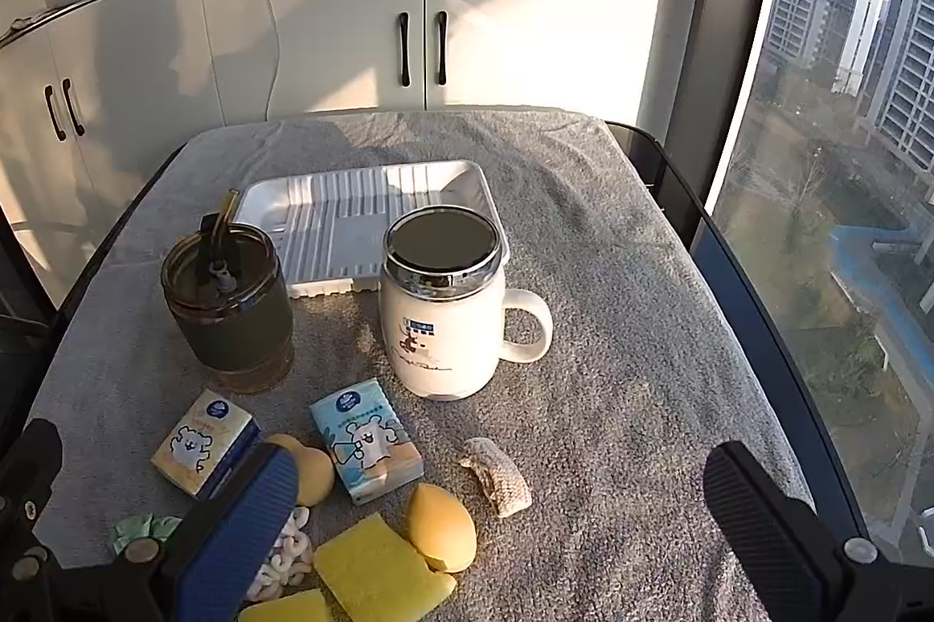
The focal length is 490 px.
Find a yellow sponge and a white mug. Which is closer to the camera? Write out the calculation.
Yellow sponge: pixel (383, 583), depth ≈ 24.1 cm
White mug: pixel (446, 300), depth ≈ 29.8 cm
Compare the depths: 24.1 < 29.8
Answer: yellow sponge
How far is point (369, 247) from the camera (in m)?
0.481
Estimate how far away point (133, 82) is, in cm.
66.2
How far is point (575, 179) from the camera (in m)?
0.601
